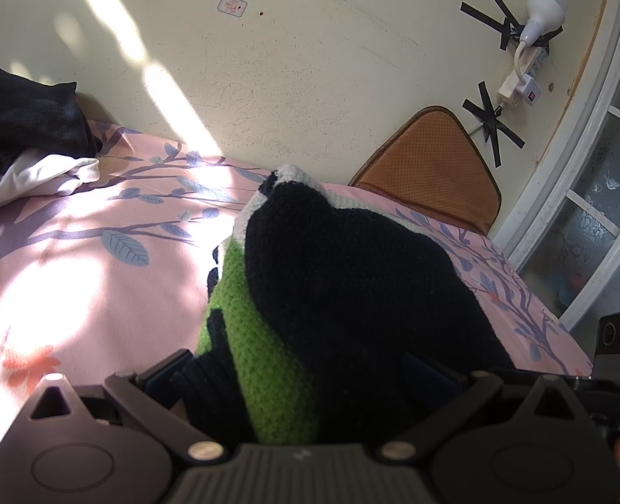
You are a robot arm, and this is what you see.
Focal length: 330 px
estimated depth of the point at (91, 225) = 7.9 inches
estimated depth of the point at (316, 93) = 17.2 inches
estimated depth of the point at (287, 105) = 17.1 inches
estimated depth of the point at (517, 149) = 24.5 inches
estimated depth of the point at (148, 174) = 12.3 inches
